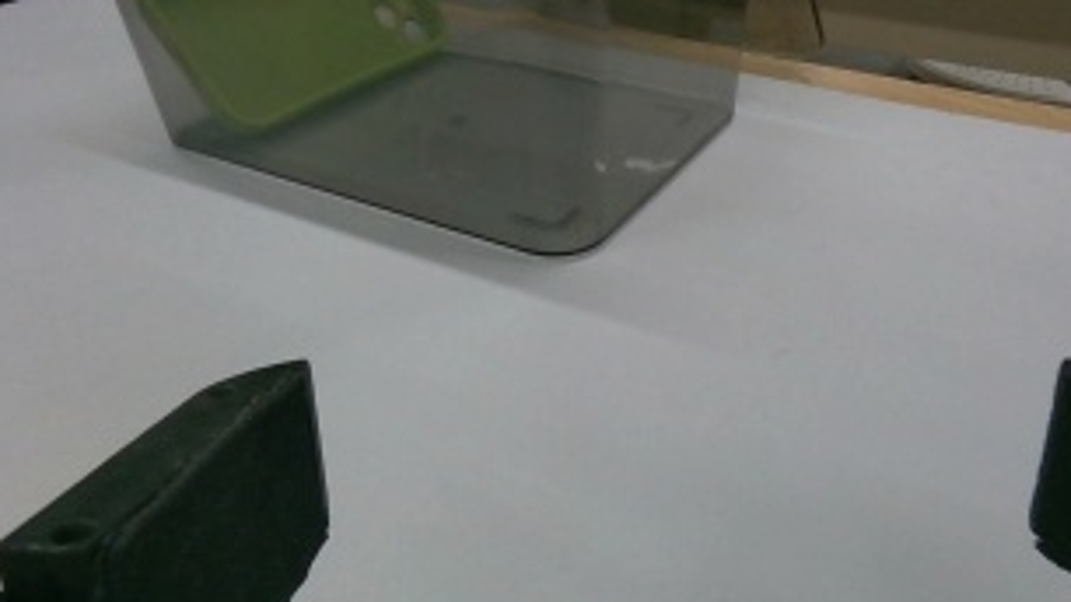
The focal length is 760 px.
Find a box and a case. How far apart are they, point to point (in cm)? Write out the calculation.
Box: pixel (449, 78), depth ≈ 24.3 cm
Case: pixel (285, 15), depth ≈ 26.1 cm
Gap in the image plane ≈ 6.7 cm
Depth gap = 26.1 - 24.3 = 1.8 cm
Distance = √(gap in the image plane² + depth gap²) = √(6.7² + 1.8²) = 6.9 cm
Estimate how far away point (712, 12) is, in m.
0.295
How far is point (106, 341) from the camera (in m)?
0.233
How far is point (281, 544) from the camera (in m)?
0.081
